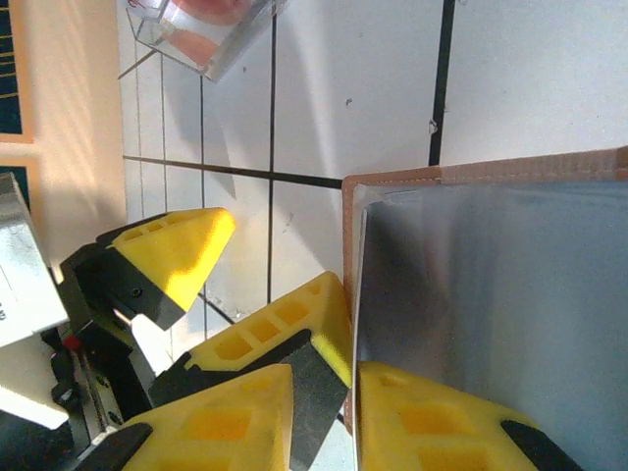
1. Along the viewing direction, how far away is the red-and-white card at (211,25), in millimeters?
200 mm
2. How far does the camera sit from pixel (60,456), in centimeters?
13.2 cm
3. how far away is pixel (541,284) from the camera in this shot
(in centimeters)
8.5 cm
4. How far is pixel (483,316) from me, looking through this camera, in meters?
0.096 m
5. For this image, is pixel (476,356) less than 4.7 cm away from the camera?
No
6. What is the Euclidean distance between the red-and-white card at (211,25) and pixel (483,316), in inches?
7.6 in
